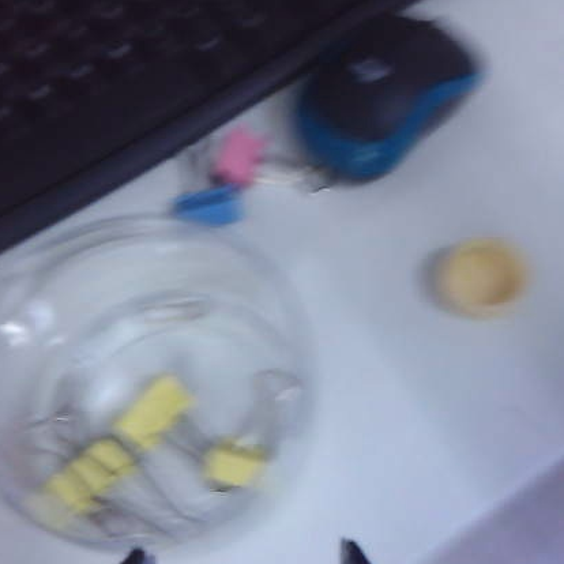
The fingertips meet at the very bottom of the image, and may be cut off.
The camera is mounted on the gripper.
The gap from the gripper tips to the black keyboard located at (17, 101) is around 0.241 m.
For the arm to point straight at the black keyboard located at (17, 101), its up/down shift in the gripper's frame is 0.031 m up.
